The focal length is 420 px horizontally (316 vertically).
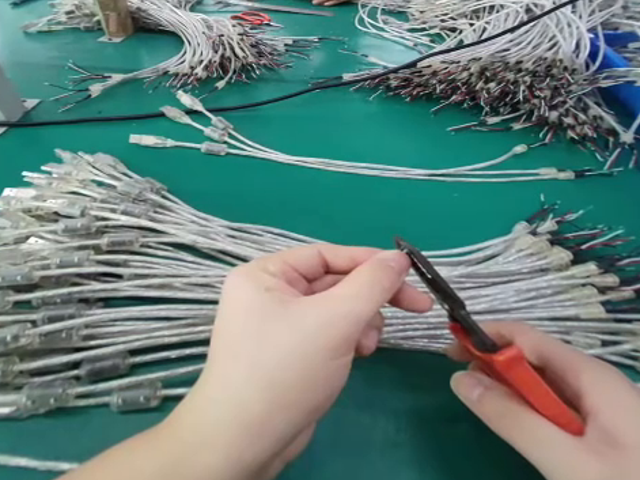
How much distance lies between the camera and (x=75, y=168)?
14.91 inches

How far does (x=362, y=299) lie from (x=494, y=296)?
0.162 metres

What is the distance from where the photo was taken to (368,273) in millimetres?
217

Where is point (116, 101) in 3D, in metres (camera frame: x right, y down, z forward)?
(-0.268, -0.233, 0.495)

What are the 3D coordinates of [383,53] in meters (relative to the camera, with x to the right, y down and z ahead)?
(0.112, -0.409, 0.637)

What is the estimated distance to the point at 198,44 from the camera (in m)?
0.574

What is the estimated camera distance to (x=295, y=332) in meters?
0.196

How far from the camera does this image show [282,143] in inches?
20.75

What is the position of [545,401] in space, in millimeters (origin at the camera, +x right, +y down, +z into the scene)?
(94, 85, 226)

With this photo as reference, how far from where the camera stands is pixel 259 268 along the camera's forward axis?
0.224 meters

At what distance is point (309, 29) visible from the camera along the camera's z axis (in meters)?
0.698

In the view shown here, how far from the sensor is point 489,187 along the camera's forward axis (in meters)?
0.442

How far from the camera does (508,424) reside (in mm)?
231
